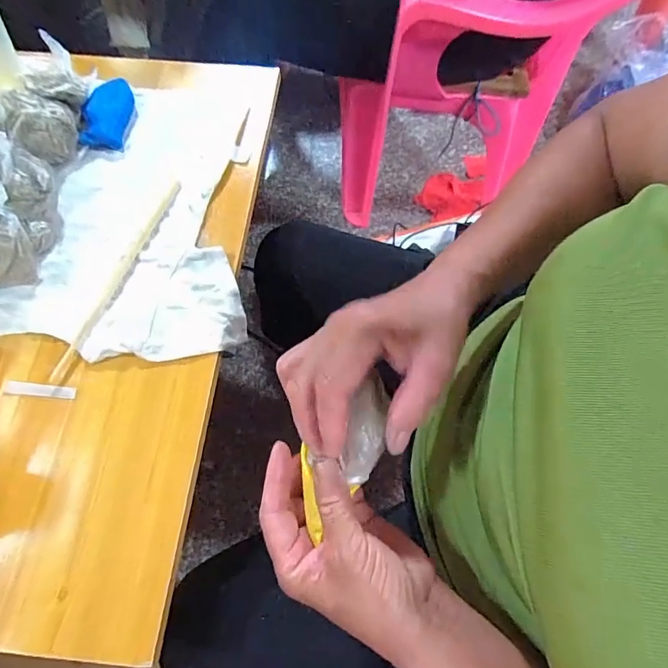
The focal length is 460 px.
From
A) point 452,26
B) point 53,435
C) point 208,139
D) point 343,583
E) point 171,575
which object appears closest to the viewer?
point 343,583

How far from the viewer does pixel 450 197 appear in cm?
108.8

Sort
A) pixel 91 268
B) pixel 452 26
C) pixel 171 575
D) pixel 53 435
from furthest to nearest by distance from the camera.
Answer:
pixel 452 26 > pixel 91 268 > pixel 53 435 > pixel 171 575

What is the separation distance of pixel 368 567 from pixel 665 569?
138mm

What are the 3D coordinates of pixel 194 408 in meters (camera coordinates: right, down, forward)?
(-0.122, 0.065, 0.398)

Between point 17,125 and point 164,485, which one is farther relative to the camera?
point 17,125

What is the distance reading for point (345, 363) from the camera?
0.811ft

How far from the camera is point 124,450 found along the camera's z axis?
1.262 ft

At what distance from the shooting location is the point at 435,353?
9.97 inches

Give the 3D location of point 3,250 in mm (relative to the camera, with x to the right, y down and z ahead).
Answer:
(-286, -72, 396)

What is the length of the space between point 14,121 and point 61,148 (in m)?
0.047

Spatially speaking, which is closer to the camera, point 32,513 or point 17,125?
point 32,513

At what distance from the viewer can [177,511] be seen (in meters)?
0.371

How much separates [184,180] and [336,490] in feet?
1.186

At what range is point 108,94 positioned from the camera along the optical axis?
1.690 ft

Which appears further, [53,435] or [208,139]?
[208,139]

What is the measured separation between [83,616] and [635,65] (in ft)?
4.724

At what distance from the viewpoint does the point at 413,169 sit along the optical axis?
1.128 metres

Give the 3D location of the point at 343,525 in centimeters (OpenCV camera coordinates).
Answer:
(0.5, 10.7, 25.5)

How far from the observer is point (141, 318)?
410mm

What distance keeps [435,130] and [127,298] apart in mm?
997

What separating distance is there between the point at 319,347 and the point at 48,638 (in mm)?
280

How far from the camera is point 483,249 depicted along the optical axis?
0.305m
